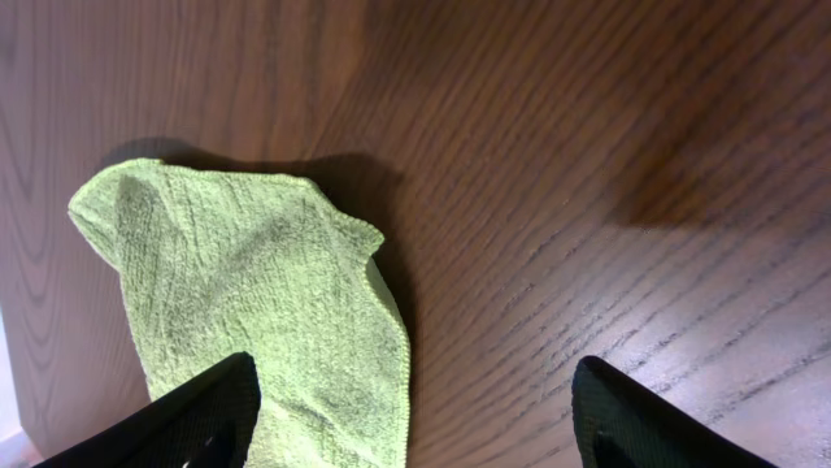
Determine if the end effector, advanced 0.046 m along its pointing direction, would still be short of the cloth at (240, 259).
Yes.
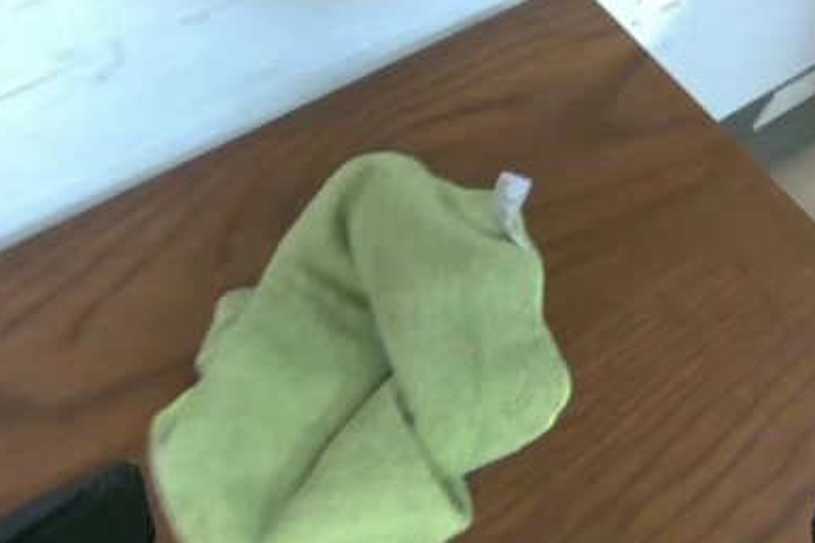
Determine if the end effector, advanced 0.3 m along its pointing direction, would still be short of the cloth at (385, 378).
No.
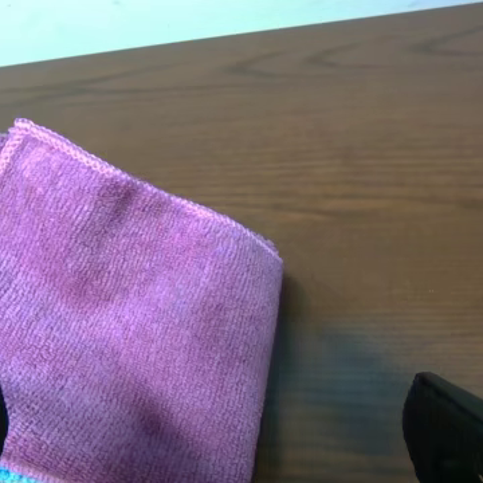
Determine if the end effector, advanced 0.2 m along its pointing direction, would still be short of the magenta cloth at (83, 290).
No.
